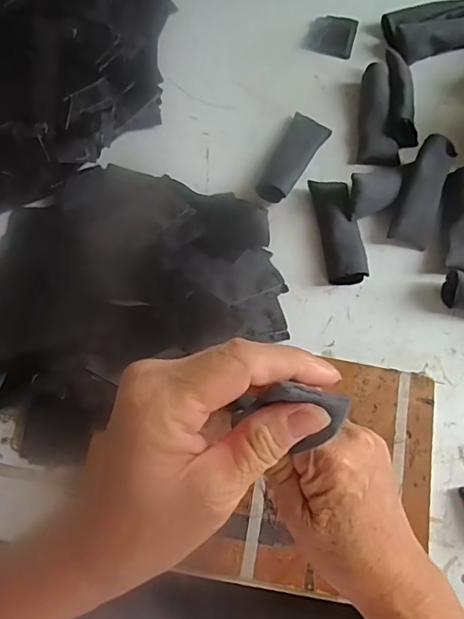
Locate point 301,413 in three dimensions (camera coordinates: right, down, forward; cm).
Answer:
(2.6, 3.8, 17.8)

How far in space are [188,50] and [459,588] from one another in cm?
57.4

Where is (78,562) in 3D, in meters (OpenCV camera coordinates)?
(-0.057, 0.094, 0.180)

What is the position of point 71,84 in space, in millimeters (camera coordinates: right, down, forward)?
(-155, -216, 466)

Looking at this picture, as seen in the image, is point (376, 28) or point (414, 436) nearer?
point (414, 436)

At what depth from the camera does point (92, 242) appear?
1.413 feet

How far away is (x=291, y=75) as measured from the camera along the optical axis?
0.54 meters

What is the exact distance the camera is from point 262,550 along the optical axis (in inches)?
14.38

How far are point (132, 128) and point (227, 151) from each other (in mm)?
99

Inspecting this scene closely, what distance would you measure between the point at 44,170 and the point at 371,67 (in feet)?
1.15

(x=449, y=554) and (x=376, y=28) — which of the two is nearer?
(x=449, y=554)

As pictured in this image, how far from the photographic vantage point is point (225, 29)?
1.825 feet

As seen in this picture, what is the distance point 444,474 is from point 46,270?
1.241 ft

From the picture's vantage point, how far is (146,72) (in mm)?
503

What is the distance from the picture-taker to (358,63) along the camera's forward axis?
54.5 centimetres

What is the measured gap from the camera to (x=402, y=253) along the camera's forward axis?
0.47m

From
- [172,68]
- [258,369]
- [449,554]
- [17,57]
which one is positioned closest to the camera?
[258,369]

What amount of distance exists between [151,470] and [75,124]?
39.4 cm

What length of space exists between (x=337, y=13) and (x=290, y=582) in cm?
58.8

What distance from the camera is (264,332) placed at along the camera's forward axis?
414 millimetres

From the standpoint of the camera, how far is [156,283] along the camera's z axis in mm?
402

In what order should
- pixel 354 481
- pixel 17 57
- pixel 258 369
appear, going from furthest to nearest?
pixel 17 57, pixel 354 481, pixel 258 369

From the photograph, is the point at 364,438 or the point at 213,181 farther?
the point at 213,181
